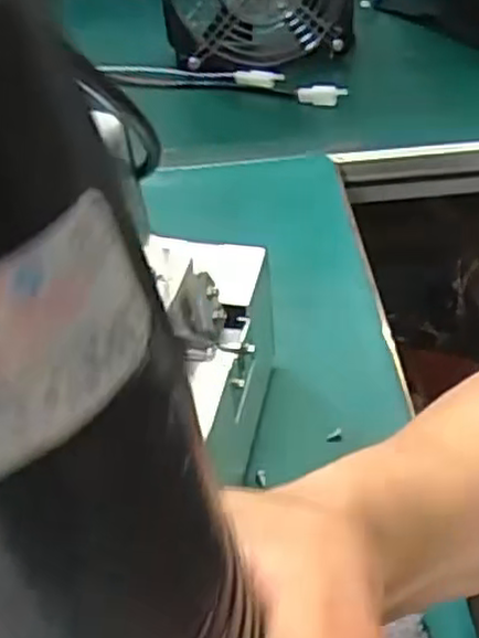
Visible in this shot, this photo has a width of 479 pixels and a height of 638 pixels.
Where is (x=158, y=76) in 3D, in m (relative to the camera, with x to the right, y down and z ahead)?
(-0.061, -0.196, 0.642)

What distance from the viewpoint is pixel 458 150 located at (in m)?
0.550

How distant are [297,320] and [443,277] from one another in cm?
95.1

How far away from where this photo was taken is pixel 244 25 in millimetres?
624

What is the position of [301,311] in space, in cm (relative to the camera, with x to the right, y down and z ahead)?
(3.8, -0.4, 44.3)

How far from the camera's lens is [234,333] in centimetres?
33.7

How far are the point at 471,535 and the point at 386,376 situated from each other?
0.198 metres

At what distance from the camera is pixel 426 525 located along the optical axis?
209 millimetres

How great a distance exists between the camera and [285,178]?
512mm

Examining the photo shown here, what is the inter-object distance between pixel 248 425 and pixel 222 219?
157 millimetres

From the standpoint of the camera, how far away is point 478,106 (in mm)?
625

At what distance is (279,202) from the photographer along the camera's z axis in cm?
49.5

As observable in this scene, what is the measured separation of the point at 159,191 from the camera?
496mm

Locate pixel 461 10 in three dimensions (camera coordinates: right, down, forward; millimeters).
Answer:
(199, -275, 660)

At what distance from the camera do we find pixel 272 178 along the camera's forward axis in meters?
0.514

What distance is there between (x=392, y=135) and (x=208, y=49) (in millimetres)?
168
